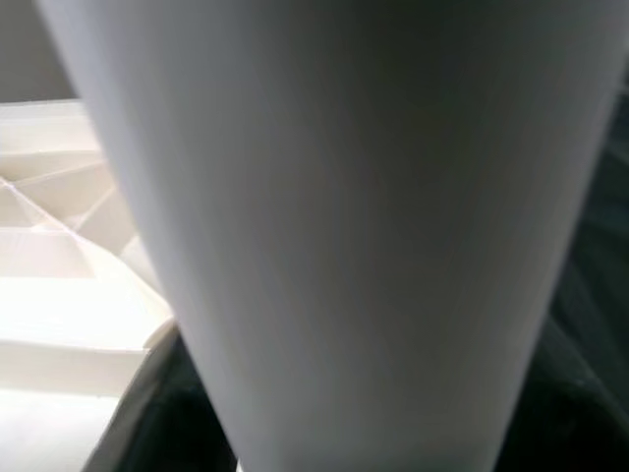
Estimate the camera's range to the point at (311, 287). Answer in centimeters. 5.3 cm
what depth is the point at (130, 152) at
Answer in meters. 0.056 m
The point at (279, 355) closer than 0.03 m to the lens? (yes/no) no
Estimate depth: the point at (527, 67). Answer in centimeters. 4.6 cm
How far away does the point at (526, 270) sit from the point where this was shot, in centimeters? 6.4 cm
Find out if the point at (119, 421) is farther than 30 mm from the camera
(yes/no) yes
